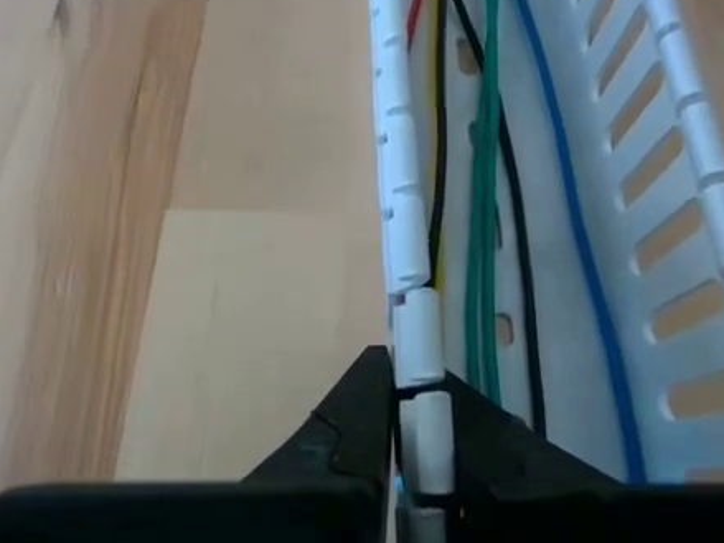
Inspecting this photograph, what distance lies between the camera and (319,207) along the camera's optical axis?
13.6 centimetres

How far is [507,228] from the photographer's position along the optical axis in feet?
0.45

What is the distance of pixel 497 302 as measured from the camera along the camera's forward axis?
0.423 ft

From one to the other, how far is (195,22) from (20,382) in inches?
4.35

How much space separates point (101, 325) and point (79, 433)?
0.03 metres

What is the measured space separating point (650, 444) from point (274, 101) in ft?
0.41

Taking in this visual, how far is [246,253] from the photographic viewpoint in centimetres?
13.2

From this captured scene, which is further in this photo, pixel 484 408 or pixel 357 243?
pixel 357 243

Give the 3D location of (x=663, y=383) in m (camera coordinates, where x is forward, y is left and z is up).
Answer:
(0.119, -0.067, -0.025)

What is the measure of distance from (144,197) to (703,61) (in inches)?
6.10

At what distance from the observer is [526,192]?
13.9 centimetres

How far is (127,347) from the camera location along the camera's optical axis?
12.5 centimetres

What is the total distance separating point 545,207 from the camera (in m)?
0.14

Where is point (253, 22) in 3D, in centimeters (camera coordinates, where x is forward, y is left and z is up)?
(15.7, 3.2, 7.3)

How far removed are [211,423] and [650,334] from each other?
0.336 ft

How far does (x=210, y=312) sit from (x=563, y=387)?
8.4cm

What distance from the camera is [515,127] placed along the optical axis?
0.479 feet

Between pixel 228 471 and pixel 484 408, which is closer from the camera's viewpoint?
pixel 484 408

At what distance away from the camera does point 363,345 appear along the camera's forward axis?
0.12m

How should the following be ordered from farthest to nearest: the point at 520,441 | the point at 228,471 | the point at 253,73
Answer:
the point at 253,73, the point at 228,471, the point at 520,441

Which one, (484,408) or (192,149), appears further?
(192,149)

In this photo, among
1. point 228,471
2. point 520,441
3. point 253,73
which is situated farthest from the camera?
point 253,73

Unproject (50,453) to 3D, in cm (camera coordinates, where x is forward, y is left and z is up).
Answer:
(11.7, 7.1, -4.1)
